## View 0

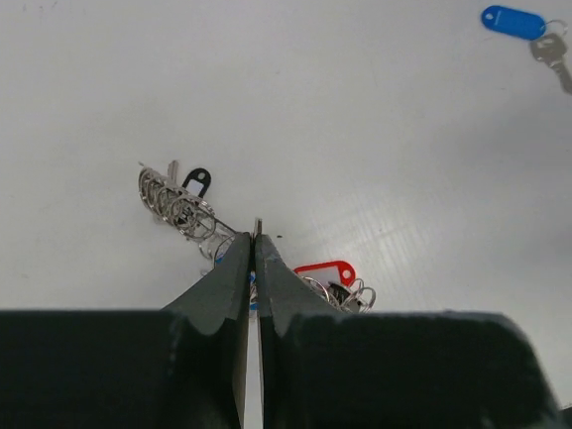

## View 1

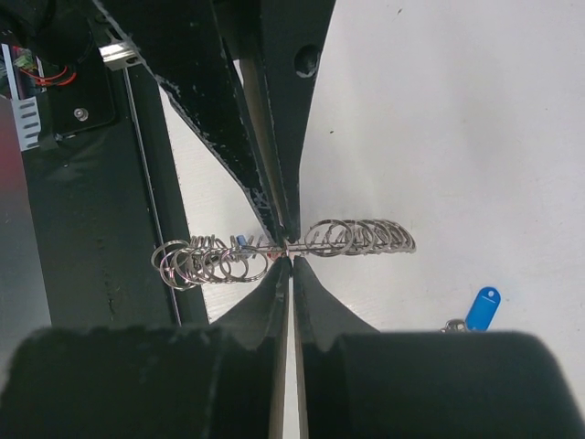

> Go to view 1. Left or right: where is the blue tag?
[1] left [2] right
[2] right
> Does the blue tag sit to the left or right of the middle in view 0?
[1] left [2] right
[2] right
